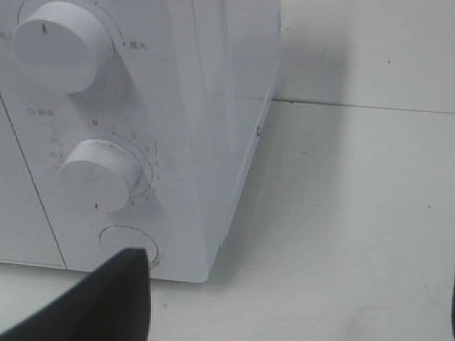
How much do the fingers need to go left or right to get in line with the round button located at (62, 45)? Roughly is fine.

left by 98 mm

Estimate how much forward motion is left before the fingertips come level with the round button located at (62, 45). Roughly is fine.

around 124 mm

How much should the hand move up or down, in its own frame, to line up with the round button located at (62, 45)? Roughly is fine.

up by 33 mm

